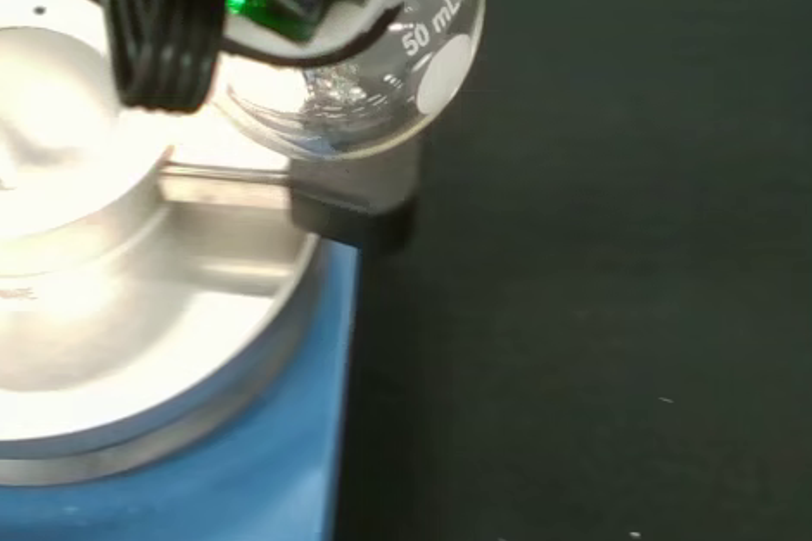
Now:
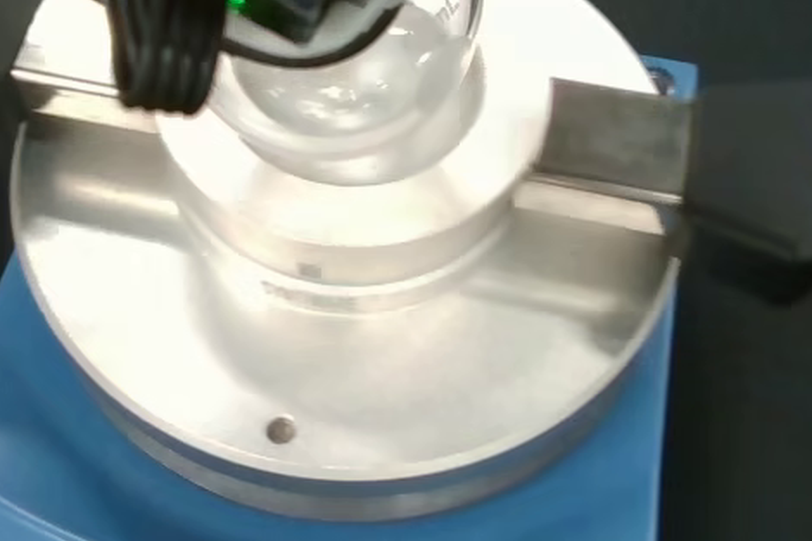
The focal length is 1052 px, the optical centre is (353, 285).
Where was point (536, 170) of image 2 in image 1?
[167, 164]
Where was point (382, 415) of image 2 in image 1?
[64, 382]
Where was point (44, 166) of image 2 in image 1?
out of view
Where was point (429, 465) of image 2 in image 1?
[102, 417]
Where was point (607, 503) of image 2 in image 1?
[289, 442]
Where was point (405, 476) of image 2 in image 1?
[81, 428]
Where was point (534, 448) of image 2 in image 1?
[204, 397]
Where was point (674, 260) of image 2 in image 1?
[311, 230]
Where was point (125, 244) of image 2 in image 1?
out of view
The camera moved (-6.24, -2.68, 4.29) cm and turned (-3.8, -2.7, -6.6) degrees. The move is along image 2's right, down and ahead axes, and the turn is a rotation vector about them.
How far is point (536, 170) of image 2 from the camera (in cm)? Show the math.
Match in image 1: (167, 164)
Lens distortion: small
With the camera's turn undone = (167, 164) rotated by (3.8, 2.7, 6.6) degrees = (235, 76)
Shift in x = 235 - 536 = -301 px
Pixels from centre = 235 - 353 = -118 px
Depth = (focal length * move right - pixels from centre * move ahead) / shift = (1052 * (-6.24) - (-118) * 4.29) / (-301) = (-6564.48 - (-506.22)) / (-301) = -6058.26 / (-301) = 20.1 cm
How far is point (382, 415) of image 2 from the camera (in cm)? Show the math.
Match in image 1: (64, 382)
Lens distortion: small
With the camera's turn undone = (64, 382) rotated by (3.8, 2.7, 6.6) degrees = (112, 281)
Shift in x = 112 - 382 = -270 px
Pixels from centre = 112 - 353 = -241 px
Depth = (focal length * move right - pixels from centre * move ahead) / shift = (1052 * (-6.24) - (-241) * 4.29) / (-270) = (-6564.48 - (-1033.89)) / (-270) = -5530.59 / (-270) = 20.5 cm
